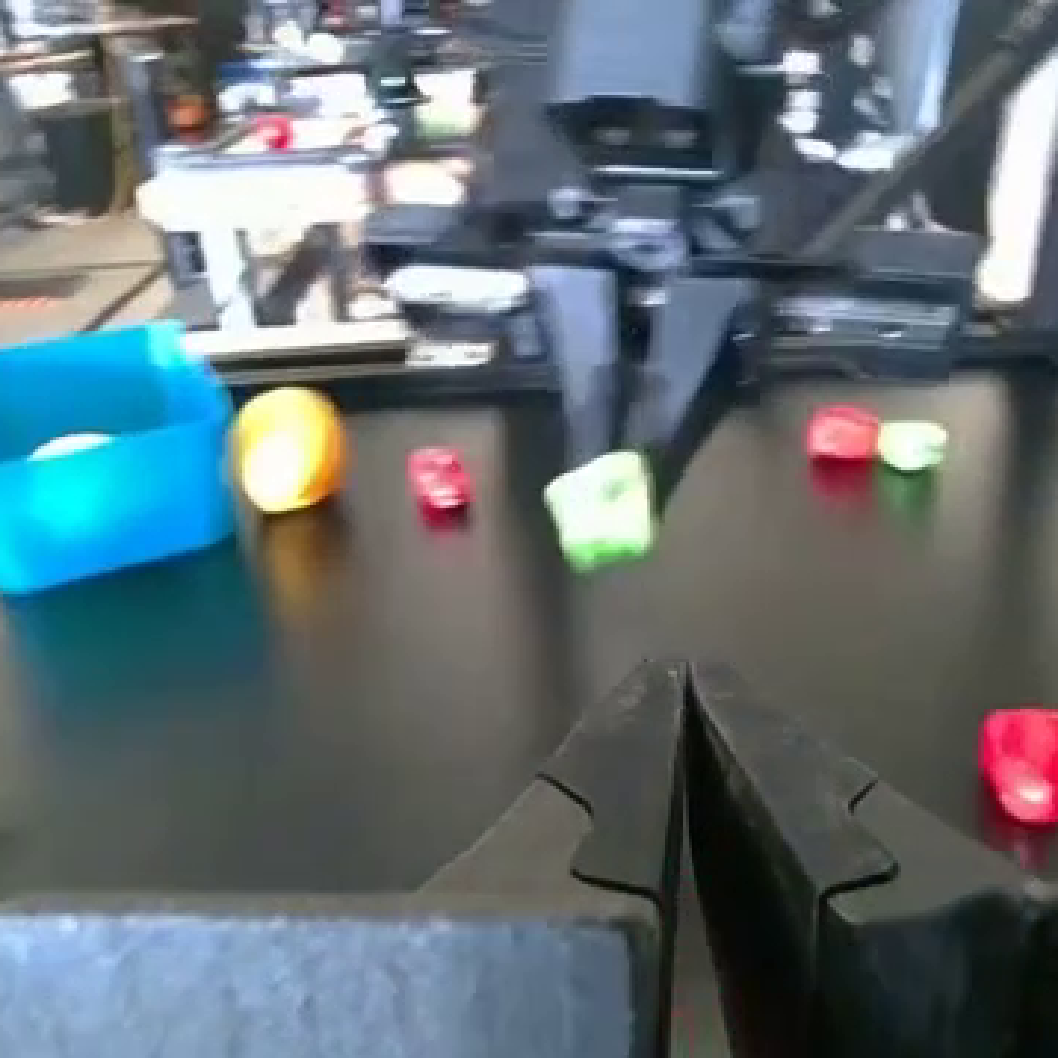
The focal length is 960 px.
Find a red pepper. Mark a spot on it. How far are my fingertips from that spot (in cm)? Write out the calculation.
Where the fingertips would meet: pixel (689, 708), depth ≈ 11.0 cm
Red pepper: pixel (1029, 737), depth ≈ 28.9 cm
Forward = object depth - fingertip depth = 28.9 - 11.0 = 17.9 cm
Right of the fingertips ≈ 12.0 cm
Down from the fingertips ≈ 4.0 cm
Straight-line distance = √(forward² + right² + down²) = √(17.9² + 12.0² + 4.0²) = 21.9 cm
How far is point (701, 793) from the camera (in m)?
0.09
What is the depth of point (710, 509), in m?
0.47
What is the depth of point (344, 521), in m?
0.47
